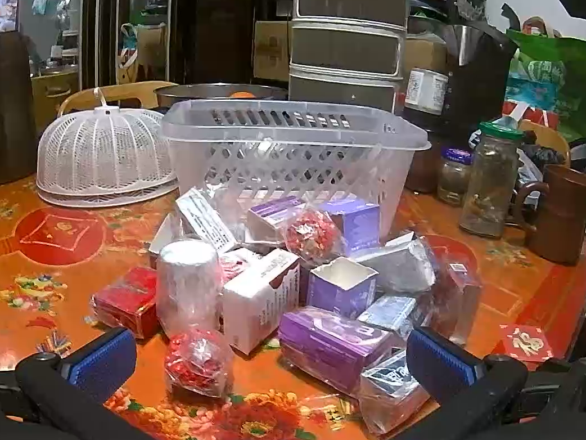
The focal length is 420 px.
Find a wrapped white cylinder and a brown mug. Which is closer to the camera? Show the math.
Wrapped white cylinder: at (186, 286), depth ~ 27.7 cm
Brown mug: at (563, 213), depth ~ 43.0 cm
Compare the depths: 27.7 < 43.0
Closer: wrapped white cylinder
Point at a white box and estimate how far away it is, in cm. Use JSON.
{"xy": [260, 300], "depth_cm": 28.7}
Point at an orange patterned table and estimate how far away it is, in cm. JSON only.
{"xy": [7, 286], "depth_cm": 34.9}
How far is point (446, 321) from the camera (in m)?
0.306
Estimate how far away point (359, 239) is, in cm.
36.3
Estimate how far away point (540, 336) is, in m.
0.323
